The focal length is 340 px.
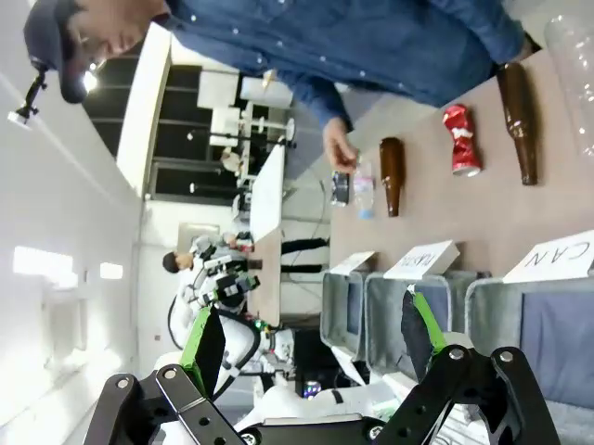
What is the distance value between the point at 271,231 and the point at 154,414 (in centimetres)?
193.3

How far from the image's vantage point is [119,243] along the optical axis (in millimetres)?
3919

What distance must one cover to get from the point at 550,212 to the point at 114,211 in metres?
4.35

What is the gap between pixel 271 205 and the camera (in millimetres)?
2112

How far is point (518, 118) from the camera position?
0.42 m

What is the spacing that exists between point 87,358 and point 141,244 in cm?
234.9

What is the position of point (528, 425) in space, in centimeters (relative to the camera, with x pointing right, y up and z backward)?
(5.8, -5.1, -6.2)

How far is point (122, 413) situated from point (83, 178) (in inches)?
139.15

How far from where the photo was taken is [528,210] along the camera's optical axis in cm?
43.4

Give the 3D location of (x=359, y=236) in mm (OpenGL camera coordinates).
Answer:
(170, -23, -977)

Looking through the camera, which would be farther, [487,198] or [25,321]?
[25,321]

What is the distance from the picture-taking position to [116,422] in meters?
0.07

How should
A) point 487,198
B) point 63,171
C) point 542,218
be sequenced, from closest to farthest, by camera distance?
point 542,218
point 487,198
point 63,171

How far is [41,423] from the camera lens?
61.40 inches

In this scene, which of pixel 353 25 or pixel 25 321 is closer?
pixel 353 25

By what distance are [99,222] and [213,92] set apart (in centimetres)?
273.5

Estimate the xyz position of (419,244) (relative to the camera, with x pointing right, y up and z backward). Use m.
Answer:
(0.255, -0.033, -0.696)

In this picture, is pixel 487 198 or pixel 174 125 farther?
pixel 174 125

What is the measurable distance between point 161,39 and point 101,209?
351.6cm

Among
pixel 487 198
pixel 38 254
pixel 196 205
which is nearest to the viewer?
pixel 487 198

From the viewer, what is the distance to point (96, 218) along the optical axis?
3.21m

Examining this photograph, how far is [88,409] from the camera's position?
240.6cm

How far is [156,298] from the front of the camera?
4.62m
